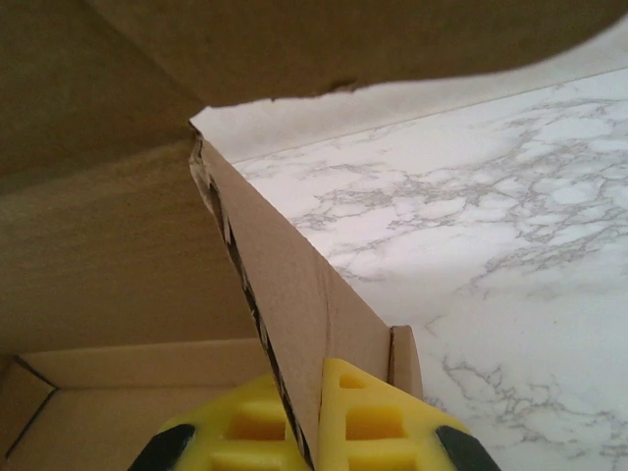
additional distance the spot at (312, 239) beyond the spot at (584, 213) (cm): 7.6
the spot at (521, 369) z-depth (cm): 19.9
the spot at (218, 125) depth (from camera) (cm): 54.5
